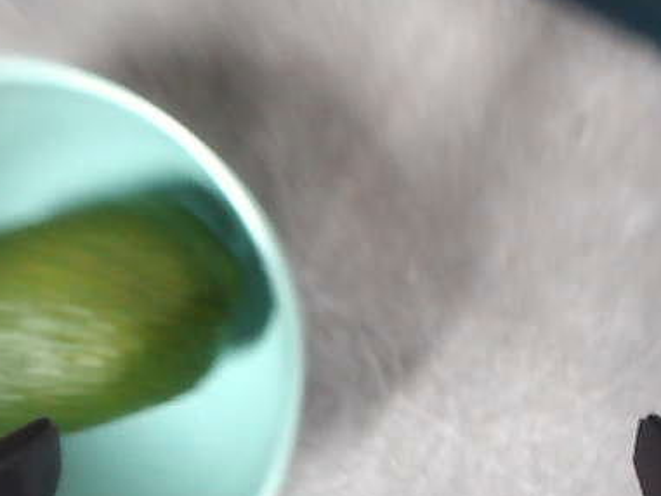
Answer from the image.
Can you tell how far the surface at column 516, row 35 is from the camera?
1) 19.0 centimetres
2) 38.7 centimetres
1
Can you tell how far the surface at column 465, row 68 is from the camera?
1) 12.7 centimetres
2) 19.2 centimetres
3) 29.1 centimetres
2
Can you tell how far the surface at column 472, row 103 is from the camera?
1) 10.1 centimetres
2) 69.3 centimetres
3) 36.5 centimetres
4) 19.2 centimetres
4
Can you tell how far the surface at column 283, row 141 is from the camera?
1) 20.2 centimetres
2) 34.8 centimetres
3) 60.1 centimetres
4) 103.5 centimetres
1
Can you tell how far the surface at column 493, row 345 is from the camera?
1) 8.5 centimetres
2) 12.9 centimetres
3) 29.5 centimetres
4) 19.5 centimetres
4
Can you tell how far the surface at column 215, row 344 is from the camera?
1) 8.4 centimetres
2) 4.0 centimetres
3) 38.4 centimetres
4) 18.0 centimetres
4
